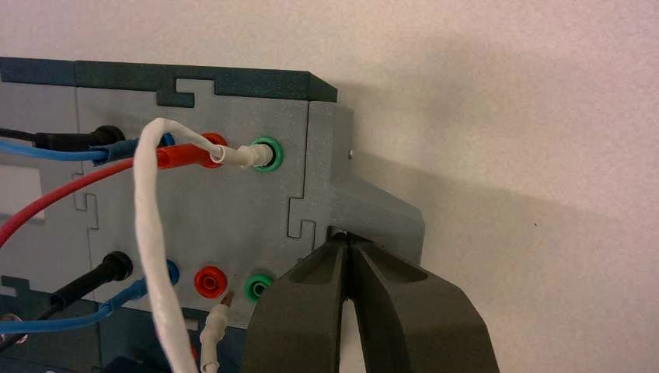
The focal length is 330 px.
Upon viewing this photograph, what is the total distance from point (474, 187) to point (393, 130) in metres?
0.04

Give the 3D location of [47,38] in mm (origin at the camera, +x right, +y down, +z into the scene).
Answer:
(-141, -73, 165)

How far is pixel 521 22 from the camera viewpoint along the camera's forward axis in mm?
129

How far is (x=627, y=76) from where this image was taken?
125 millimetres

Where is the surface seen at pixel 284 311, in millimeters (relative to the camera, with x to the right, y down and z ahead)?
(-10, 28, 73)

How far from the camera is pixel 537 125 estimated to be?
0.438 feet

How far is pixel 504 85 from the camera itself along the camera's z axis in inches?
5.25

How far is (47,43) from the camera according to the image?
0.541ft

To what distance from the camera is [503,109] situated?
13.5 centimetres

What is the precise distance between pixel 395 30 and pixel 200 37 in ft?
0.29

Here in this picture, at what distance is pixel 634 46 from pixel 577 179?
53 millimetres

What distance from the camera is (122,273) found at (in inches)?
5.39

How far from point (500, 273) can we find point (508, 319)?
0.02m

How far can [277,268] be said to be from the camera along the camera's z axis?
124 millimetres

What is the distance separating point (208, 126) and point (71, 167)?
6.9 cm

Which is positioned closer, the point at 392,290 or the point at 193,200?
the point at 392,290

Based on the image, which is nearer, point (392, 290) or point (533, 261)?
point (392, 290)

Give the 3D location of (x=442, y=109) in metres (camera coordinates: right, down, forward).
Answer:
(0.048, -0.031, 0.139)

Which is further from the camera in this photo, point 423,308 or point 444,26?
point 444,26

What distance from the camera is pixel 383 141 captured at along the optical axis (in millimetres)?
145

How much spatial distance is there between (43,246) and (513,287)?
8.27 inches
